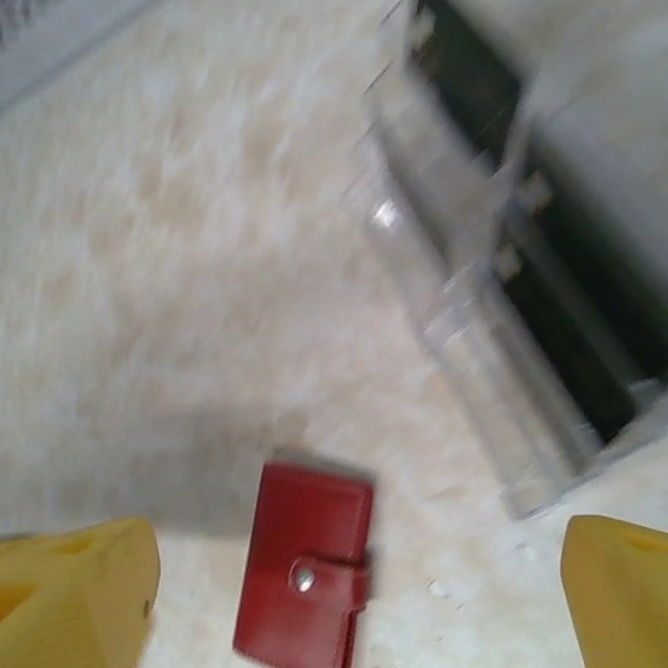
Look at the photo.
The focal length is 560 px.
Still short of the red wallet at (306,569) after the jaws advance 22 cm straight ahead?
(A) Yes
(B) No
B
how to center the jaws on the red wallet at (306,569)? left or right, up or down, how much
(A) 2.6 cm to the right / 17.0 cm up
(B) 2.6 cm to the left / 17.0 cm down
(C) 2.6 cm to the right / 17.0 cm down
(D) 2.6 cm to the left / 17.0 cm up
B
